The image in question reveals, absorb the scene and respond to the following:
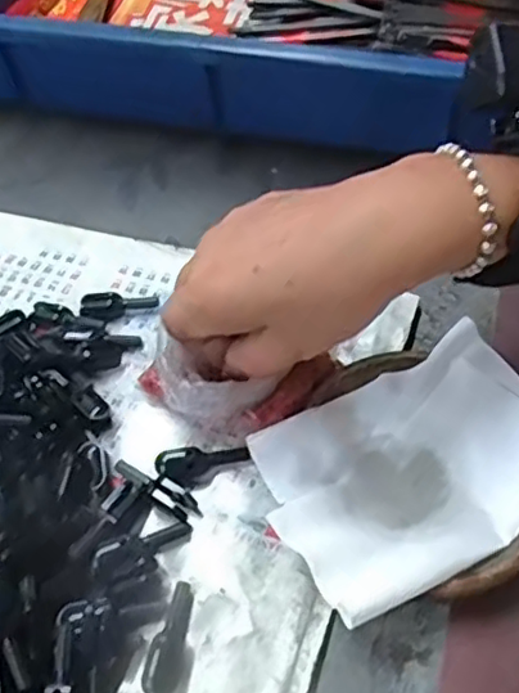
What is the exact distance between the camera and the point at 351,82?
1.347 ft

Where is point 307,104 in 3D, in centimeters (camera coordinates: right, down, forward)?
(3.0, -14.8, 44.0)

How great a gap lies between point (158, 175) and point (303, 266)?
23.5 cm

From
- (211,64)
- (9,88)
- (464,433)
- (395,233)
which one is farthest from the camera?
(9,88)

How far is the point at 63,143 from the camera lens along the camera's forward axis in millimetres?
500

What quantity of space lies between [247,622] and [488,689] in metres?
0.10

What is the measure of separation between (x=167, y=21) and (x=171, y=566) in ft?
1.44

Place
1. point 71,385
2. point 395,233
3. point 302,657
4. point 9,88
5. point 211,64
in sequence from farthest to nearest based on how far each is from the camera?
point 9,88, point 211,64, point 71,385, point 302,657, point 395,233

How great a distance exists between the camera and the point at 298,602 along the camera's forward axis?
1.001ft

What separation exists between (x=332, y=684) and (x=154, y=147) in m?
0.35

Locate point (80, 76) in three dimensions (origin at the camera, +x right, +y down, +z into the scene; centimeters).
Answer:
(-11.8, -17.9, 47.6)

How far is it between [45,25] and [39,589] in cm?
33.7

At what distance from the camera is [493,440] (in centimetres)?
32.0

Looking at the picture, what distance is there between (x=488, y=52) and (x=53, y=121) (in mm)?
347

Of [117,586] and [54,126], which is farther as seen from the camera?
[54,126]

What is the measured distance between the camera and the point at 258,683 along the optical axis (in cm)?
28.9

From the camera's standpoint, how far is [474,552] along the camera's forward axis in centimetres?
29.5

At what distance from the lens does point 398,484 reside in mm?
325

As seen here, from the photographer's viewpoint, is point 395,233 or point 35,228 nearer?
point 395,233

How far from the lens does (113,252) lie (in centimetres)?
43.3

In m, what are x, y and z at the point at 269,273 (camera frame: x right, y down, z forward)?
(0.004, -0.029, 0.281)

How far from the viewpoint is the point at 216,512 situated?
33.6cm

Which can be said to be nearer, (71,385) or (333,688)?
(333,688)
